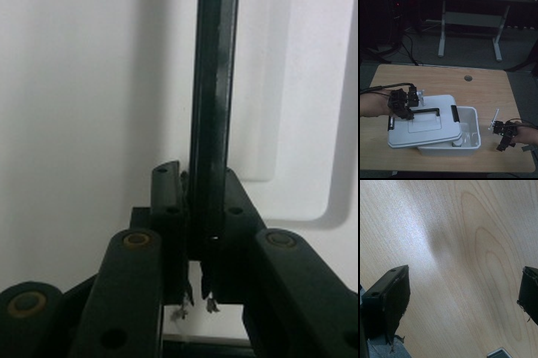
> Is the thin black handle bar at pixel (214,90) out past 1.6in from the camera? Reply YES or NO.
YES
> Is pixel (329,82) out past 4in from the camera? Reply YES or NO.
YES
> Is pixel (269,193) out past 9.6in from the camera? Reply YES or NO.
NO
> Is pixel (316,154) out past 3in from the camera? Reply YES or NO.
YES
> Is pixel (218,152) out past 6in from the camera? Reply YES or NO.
NO
